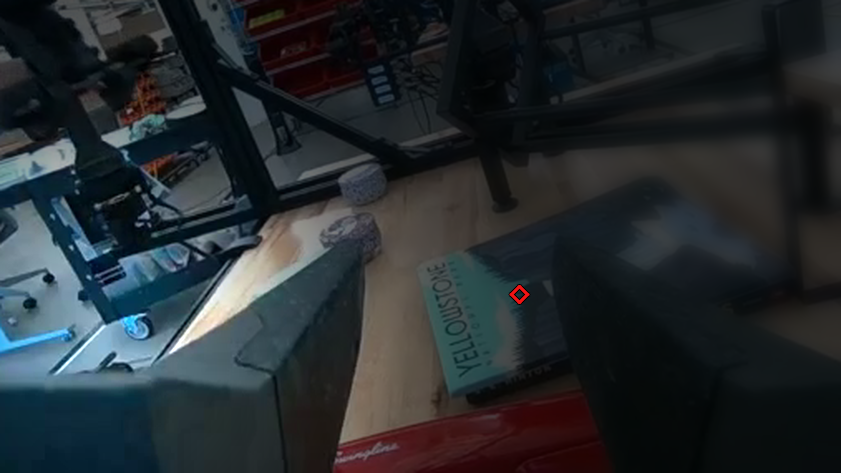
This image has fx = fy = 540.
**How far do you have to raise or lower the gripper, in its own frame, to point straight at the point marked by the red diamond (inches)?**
Down 6 inches.

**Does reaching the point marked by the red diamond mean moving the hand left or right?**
Right.

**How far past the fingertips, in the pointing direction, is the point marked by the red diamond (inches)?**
9 inches.

